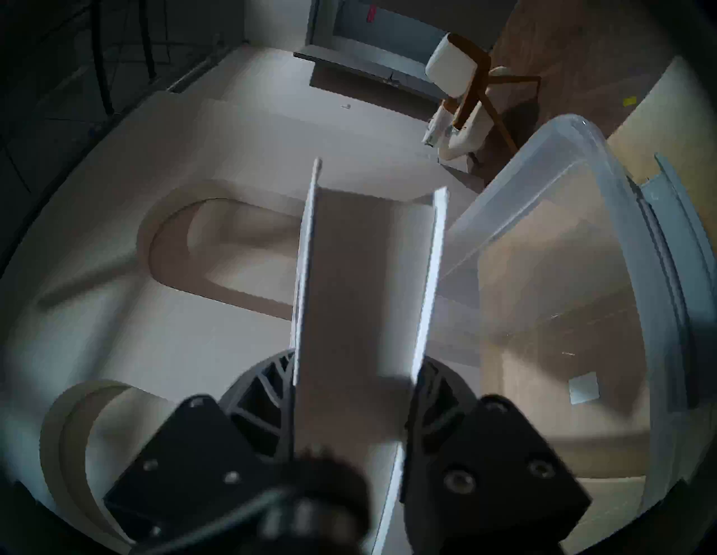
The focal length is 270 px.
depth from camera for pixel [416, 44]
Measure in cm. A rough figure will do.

417 centimetres.

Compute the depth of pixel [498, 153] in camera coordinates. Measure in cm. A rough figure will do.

212 centimetres.

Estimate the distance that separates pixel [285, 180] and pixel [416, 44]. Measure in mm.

4425 millimetres.

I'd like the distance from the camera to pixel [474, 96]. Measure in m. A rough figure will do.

1.69 metres.

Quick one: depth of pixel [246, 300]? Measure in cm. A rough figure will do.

154 centimetres.

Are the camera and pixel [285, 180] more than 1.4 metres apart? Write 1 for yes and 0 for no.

1

